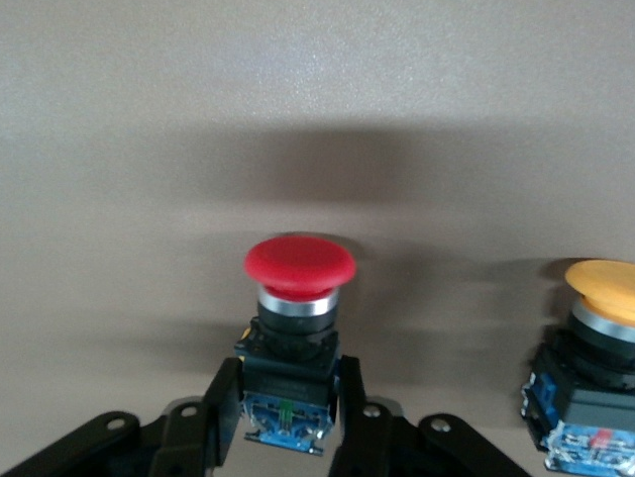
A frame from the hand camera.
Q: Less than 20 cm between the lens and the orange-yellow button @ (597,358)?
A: yes
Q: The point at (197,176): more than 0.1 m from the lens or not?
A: yes
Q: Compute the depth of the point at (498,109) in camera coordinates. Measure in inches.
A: approximately 5.6 in
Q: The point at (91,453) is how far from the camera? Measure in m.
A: approximately 0.098 m
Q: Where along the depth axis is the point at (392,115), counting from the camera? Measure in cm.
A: approximately 14.7 cm
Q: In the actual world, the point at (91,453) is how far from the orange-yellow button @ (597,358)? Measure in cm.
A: approximately 16.6 cm
